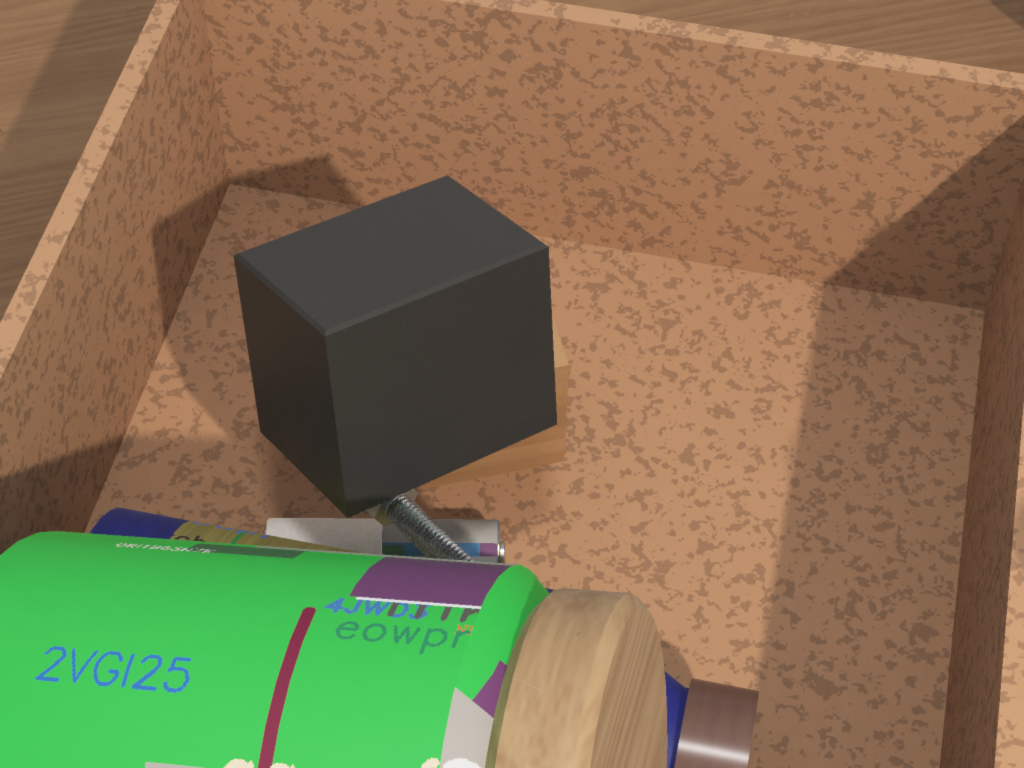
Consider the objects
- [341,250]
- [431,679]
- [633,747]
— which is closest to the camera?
[431,679]

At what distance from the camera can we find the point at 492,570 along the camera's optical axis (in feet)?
1.03

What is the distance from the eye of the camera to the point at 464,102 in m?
0.48

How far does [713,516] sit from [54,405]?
0.15 m

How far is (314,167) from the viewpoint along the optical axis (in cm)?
50.7

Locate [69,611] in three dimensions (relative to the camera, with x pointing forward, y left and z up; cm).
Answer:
(31.0, 6.7, -3.4)

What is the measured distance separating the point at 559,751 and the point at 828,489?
0.626 feet

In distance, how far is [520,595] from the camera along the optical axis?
12.27 inches

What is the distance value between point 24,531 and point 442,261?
10.8cm

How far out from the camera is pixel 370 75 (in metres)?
0.48

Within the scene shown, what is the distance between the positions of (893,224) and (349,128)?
0.431 feet

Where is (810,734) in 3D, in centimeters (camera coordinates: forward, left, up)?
(42.4, -6.2, -7.2)

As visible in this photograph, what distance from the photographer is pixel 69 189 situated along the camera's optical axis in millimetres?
418

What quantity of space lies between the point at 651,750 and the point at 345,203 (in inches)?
8.66

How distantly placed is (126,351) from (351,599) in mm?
171

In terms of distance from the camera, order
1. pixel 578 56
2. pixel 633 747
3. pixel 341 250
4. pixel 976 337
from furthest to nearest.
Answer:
pixel 976 337 > pixel 578 56 > pixel 341 250 > pixel 633 747

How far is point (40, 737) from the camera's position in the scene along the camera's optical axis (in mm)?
298

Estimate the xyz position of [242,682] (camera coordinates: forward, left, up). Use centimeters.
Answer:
(29.6, 3.9, -4.3)

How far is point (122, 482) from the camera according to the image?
1.513 ft

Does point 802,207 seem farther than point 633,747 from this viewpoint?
Yes

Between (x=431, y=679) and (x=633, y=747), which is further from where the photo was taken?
(x=633, y=747)

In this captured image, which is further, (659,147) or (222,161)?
(222,161)

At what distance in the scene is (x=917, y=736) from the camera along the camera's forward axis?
1.389 feet
